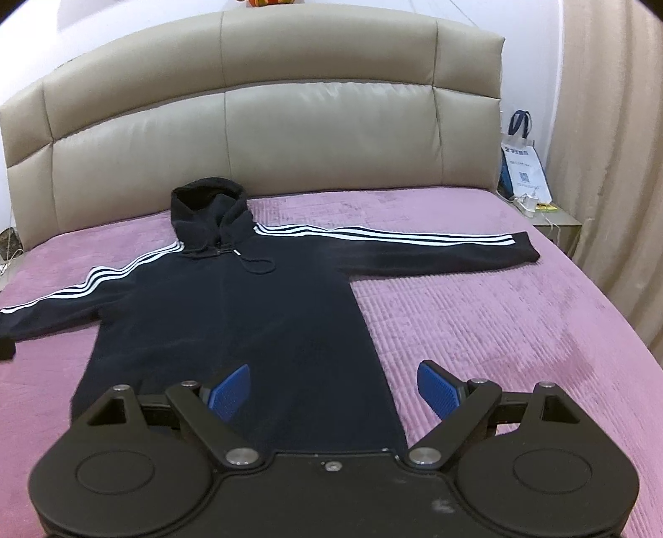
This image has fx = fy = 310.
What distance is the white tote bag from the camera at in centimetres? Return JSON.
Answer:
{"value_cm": 118.0}
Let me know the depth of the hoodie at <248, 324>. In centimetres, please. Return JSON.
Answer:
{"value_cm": 49.3}
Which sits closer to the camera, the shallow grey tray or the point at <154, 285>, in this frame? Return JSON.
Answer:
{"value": null}
